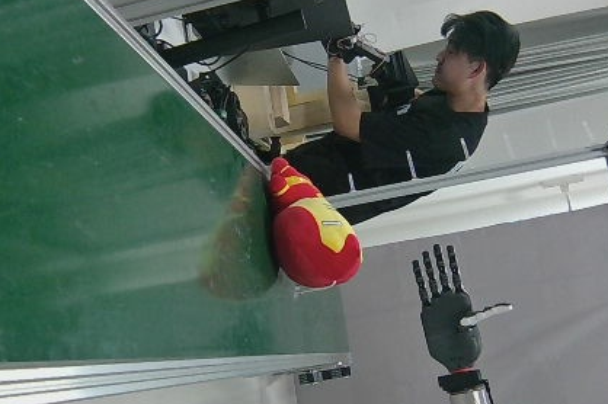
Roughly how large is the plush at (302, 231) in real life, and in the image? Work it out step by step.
Physical span ≈ 15.7 cm
Edges: (270, 197), (346, 279)
Apparent span = √((346 - 270)² + (279 - 197)²) = 112 px
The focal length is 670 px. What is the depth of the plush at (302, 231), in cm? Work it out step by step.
Depth = focal length · physical span / apparent span = 670 · 15.7 / 112 = 93.9 cm
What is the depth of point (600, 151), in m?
1.73
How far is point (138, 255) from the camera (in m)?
0.47
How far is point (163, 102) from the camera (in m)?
0.59
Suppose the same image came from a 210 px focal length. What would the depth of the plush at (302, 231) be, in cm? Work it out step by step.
Depth = focal length · physical span / apparent span = 210 · 15.7 / 112 = 29.4 cm
